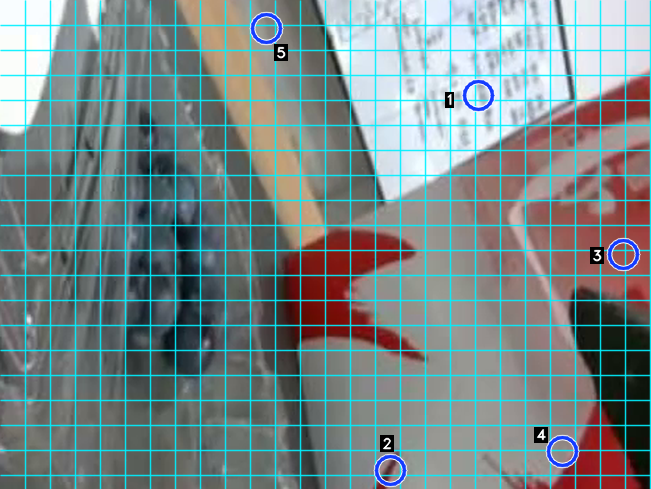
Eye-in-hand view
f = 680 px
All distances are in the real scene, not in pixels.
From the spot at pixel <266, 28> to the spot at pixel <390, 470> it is 113.5 in.
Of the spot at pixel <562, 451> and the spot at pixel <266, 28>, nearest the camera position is the spot at pixel <562, 451>.
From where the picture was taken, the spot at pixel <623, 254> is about 15.7 in away.
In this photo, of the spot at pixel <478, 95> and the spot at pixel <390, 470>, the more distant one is the spot at pixel <478, 95>.
